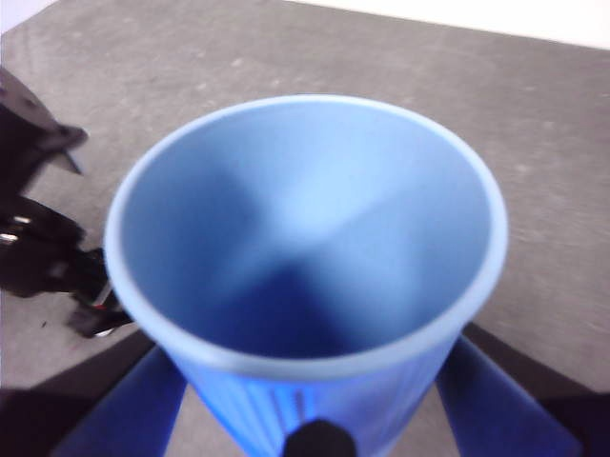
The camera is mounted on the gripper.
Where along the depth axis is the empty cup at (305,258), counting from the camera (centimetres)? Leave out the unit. 14
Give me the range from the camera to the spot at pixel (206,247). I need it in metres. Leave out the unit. 0.11
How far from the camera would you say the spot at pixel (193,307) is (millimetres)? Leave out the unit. 111
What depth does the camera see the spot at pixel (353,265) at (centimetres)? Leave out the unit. 13
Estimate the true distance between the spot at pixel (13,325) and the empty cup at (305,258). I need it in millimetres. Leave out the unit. 368
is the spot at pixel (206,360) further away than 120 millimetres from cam no
